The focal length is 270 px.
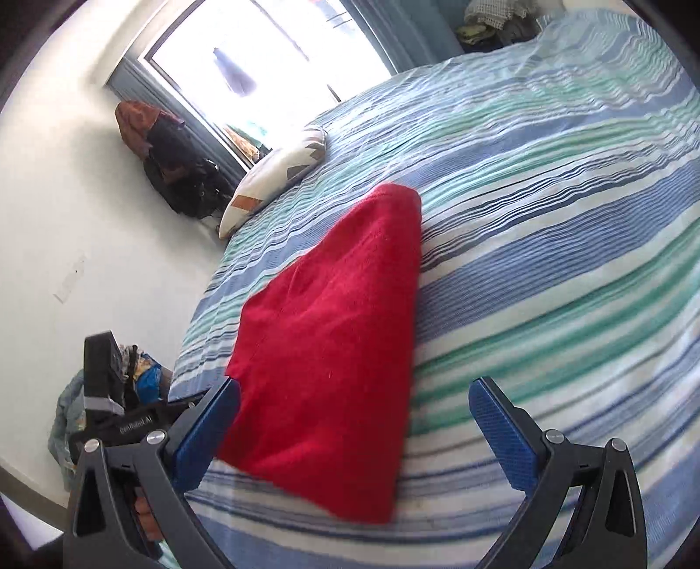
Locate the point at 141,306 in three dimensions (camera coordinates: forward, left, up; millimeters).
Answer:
(1395, 1414, -33)

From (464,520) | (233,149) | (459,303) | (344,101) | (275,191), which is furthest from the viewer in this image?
(233,149)

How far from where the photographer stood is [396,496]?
121 mm

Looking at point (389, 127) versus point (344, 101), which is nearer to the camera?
point (389, 127)

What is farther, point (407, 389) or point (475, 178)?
point (475, 178)

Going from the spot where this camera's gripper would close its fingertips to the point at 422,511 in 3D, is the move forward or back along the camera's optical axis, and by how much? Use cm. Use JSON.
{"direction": "back", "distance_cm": 2.2}

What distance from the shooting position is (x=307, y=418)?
0.497 ft

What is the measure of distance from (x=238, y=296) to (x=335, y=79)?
2.303 metres

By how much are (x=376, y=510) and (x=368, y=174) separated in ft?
1.362

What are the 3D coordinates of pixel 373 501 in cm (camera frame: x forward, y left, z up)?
(11.8, -1.1, -11.0)

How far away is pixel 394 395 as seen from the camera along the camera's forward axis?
0.146 m

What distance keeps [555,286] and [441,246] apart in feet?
0.328

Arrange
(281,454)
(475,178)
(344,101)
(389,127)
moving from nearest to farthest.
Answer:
(281,454), (475,178), (389,127), (344,101)

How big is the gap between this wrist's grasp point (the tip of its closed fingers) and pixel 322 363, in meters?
0.041

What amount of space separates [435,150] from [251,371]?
35.4cm

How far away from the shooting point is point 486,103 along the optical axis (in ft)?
1.162

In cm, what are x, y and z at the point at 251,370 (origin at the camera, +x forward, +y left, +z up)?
(20.4, 8.3, -5.6)

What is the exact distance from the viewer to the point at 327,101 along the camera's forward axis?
6.371 ft

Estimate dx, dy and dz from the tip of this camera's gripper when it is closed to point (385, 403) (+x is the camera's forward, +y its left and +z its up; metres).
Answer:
(0.014, -0.017, -0.020)

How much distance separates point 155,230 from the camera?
5.279ft

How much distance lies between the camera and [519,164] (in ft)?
0.699

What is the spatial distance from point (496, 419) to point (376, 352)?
0.279 feet

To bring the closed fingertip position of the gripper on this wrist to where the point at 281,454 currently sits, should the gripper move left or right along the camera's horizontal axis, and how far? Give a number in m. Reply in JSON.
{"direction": "left", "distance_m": 0.046}

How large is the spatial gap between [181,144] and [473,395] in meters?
2.312

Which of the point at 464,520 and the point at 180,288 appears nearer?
the point at 464,520

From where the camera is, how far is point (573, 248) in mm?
138

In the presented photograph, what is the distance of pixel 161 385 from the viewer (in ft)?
3.472
